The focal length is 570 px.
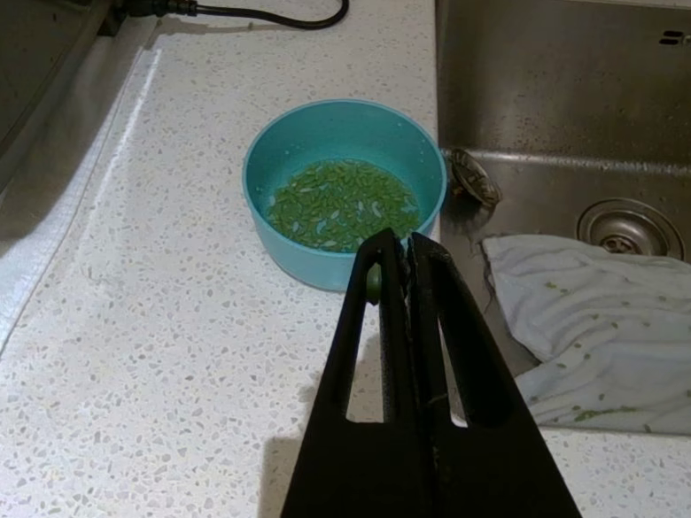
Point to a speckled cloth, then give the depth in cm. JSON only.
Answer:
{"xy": [675, 337], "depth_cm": 51.8}

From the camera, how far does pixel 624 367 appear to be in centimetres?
49.0

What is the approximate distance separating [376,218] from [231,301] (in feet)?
0.304

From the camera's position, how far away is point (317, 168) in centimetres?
33.3

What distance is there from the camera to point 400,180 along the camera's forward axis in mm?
331

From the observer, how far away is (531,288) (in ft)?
1.747

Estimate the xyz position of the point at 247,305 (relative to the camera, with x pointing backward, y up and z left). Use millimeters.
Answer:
(-316, -26, 54)

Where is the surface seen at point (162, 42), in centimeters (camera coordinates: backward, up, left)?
(-41.7, 15.7, 13.3)

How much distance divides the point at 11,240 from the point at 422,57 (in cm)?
29.9

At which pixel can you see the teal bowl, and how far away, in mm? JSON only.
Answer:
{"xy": [344, 191], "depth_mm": 326}

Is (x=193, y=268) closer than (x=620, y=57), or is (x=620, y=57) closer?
(x=193, y=268)

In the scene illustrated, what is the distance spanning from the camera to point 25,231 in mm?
334

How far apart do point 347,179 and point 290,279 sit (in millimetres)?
66

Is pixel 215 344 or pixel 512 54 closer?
pixel 215 344

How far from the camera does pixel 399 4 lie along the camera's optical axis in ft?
1.476

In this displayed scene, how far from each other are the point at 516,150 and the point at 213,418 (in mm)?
467

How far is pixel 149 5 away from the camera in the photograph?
15.90 inches

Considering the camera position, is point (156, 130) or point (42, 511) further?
point (156, 130)

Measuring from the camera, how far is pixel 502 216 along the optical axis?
1.945ft
